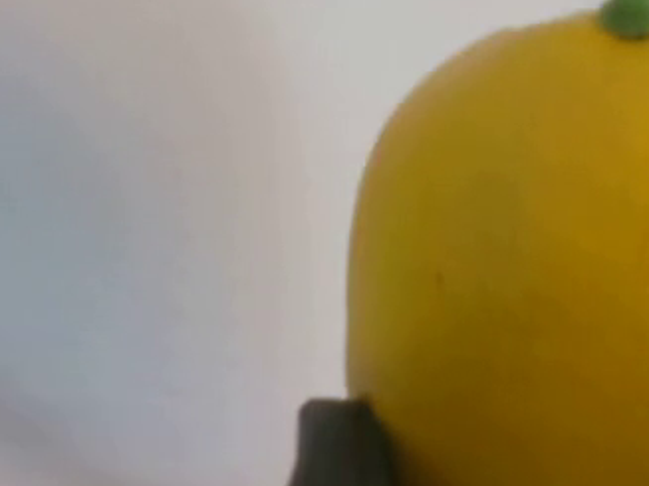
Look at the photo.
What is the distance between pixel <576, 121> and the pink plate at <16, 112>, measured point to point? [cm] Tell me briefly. Pixel <576, 121> and the pink plate at <16, 112> sit about 13.0 centimetres from each other.
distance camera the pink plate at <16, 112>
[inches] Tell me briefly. From the lens, the pink plate at <16, 112> is about 8.0 inches away.
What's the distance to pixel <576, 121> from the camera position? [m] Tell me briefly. Pixel <576, 121> sits 0.097 metres from the camera.
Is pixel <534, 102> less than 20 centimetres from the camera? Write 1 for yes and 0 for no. 1
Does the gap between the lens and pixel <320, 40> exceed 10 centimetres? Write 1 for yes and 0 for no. 1
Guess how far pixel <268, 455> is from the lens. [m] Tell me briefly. Measured from the camera, pixel <268, 455> is 0.221 metres away.
